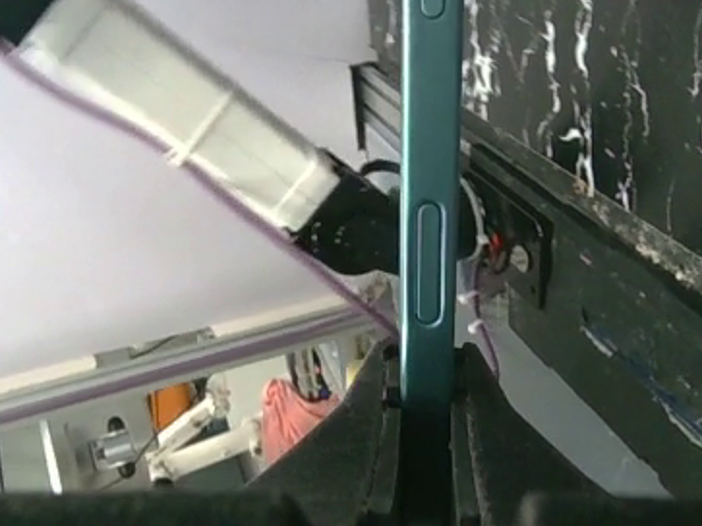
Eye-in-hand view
| deeper of the point at column 136, row 68 and the point at column 619, row 72 | the point at column 136, row 68 |
| farther one between the point at column 242, row 318 and the point at column 641, row 480 | the point at column 242, row 318 |
| camera distance difference the point at column 441, row 352 vs the point at column 484, row 472 | 2.7 cm |
| lens-to-point at column 314, row 472 distance | 8.5 cm |
| true distance the point at column 314, row 472 to the point at column 484, row 472 | 1.9 cm |
